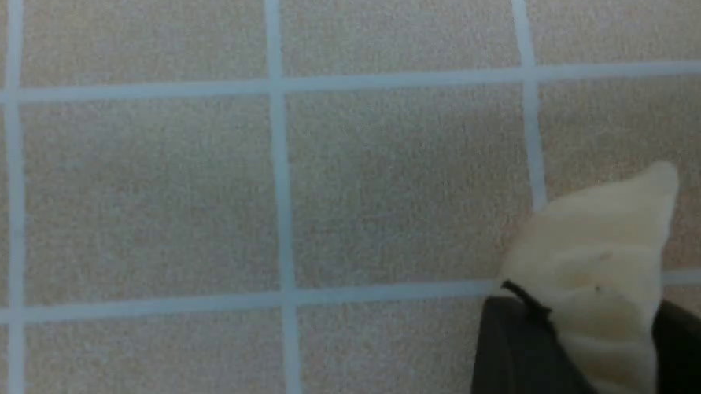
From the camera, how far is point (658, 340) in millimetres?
107

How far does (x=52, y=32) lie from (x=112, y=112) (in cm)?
2.0

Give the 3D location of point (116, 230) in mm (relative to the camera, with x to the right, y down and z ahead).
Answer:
(-44, 6, 131)

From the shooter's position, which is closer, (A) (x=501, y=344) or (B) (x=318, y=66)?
(A) (x=501, y=344)

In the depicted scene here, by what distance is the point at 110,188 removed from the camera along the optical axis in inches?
5.21

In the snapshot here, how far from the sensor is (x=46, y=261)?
129mm

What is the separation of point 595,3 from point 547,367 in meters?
0.085

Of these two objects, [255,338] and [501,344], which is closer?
[501,344]

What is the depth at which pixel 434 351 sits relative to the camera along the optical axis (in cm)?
13.4

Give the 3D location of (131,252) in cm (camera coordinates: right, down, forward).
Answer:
(-4.1, 1.0, 13.1)

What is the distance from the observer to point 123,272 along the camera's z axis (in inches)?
5.13

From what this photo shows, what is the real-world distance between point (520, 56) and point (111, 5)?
0.271ft

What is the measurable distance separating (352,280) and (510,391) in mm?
47

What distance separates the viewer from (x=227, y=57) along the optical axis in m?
0.139

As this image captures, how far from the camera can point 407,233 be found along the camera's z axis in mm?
137

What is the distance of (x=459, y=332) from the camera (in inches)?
5.33

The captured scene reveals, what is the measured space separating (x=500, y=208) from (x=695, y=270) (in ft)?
0.127

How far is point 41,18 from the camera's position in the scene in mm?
136

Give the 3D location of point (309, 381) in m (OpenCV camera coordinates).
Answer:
(-0.008, 0.034, 0.131)

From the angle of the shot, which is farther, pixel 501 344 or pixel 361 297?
pixel 361 297

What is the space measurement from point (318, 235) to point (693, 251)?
0.237 ft
